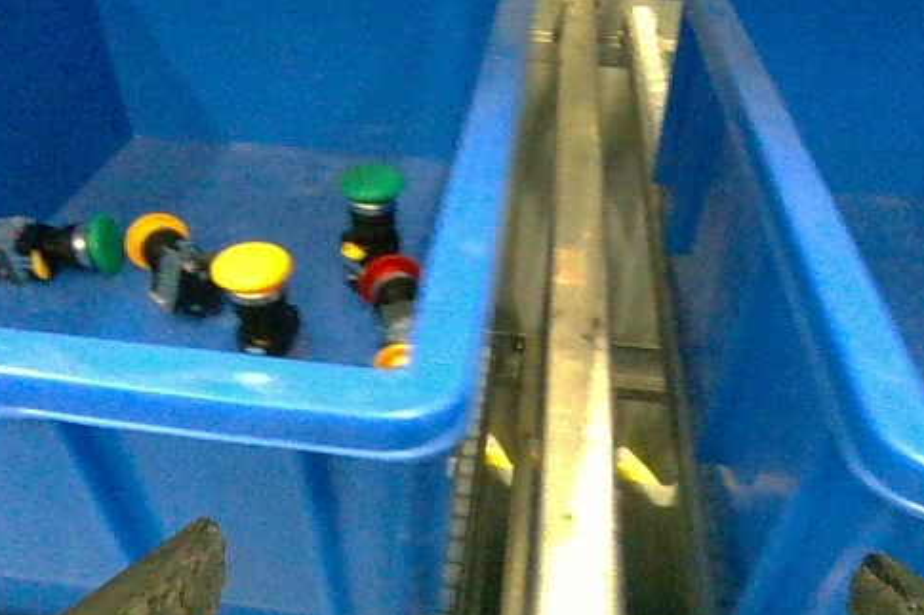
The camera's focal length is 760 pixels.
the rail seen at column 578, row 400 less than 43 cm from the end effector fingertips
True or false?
True
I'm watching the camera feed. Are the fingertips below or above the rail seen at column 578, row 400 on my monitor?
Below
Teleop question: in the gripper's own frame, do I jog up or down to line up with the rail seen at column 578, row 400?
Down
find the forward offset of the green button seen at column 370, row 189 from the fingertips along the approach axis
About 41.4 cm
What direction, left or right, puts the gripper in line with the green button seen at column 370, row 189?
Left
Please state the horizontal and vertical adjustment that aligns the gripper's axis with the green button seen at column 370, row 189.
Left: 6.9 cm, then down: 6.3 cm
